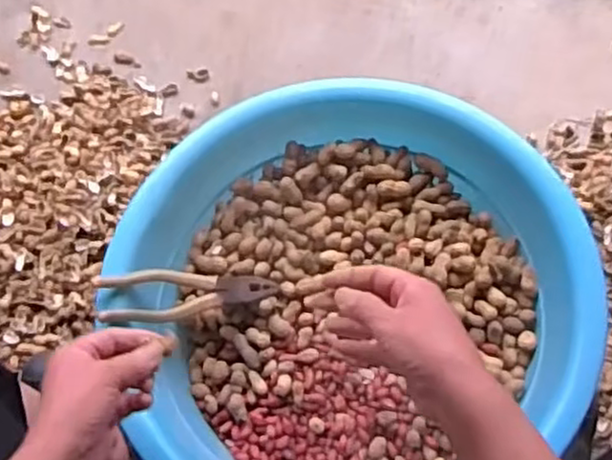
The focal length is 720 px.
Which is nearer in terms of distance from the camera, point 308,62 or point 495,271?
point 495,271

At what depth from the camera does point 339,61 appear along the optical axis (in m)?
1.20

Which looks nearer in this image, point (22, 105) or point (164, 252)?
point (164, 252)

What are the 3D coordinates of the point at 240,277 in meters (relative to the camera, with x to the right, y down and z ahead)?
(-0.070, 0.052, 0.762)

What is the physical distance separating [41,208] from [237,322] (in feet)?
1.44

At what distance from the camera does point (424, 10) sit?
1.22 m

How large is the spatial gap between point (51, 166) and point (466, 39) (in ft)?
2.26

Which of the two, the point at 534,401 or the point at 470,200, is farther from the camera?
the point at 470,200

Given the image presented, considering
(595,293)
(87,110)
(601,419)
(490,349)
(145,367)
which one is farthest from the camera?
(87,110)

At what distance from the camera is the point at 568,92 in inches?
44.87

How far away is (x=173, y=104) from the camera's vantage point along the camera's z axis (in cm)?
114.4

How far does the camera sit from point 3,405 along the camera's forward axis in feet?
1.91

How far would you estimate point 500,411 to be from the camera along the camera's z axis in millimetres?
406

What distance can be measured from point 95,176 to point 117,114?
120mm

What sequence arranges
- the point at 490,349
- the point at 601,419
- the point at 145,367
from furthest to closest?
the point at 601,419, the point at 490,349, the point at 145,367

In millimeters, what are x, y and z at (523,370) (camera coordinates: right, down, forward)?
(212, 138, 691)

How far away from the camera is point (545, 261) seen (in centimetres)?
68.8

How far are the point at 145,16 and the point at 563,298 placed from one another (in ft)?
2.85

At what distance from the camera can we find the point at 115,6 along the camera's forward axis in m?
1.24

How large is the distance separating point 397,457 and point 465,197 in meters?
0.28

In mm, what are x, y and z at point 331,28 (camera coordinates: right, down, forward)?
(43, -333, 1215)

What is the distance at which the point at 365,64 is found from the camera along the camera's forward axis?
3.912 feet

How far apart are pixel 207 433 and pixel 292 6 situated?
79.3 centimetres
